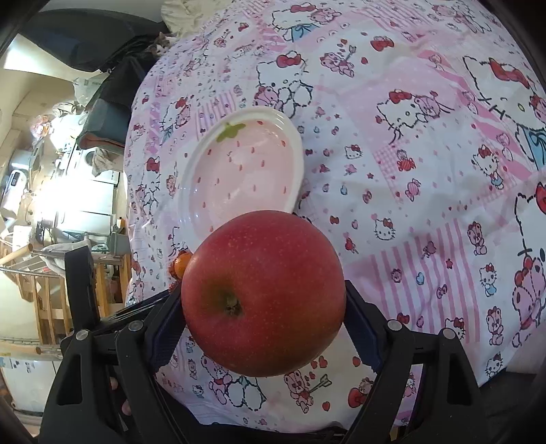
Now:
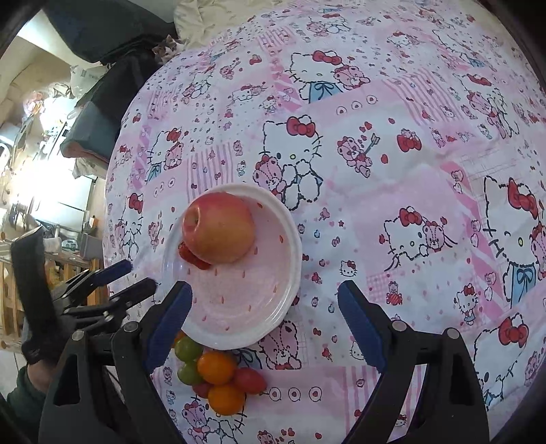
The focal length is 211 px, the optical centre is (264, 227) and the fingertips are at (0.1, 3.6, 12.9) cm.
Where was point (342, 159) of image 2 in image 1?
[327, 68]
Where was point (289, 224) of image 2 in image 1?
[289, 128]
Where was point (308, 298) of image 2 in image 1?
[318, 187]
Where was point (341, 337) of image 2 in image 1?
[362, 220]
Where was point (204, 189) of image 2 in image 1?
[212, 130]
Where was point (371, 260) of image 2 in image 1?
[373, 139]
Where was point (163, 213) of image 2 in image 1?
[177, 162]
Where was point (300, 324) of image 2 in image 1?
[315, 217]
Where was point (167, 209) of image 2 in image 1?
[181, 157]
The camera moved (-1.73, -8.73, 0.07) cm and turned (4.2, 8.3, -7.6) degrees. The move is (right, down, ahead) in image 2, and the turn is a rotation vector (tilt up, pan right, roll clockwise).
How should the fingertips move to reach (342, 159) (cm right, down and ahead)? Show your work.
In image 1: (327, 68)
Lens distortion: too large to triangulate
Depth by eye ~ 20.9 cm
Right of the camera ~ 8.5 cm
Down from the camera ~ -7.3 cm
Offset = (right, down, depth) - fingertips = (8.5, -7.3, 20.9) - (0.1, 3.6, 12.9) = (8.4, -10.9, 8.0) cm
Between the fingers? no
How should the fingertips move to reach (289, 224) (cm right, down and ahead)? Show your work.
In image 1: (289, 128)
Lens distortion: too large to triangulate
Depth by eye ~ 21.3 cm
Right of the camera = (x - centre x) * depth / focal length = (289 - 264) * 21.3 / 211 = 2.5 cm
Down from the camera = (y - centre y) * depth / focal length = (224 - 227) * 21.3 / 211 = -0.3 cm
Offset = (right, down, depth) - fingertips = (2.5, -0.3, 21.3) - (0.1, 3.6, 12.9) = (2.4, -3.9, 8.4) cm
Between the fingers? no
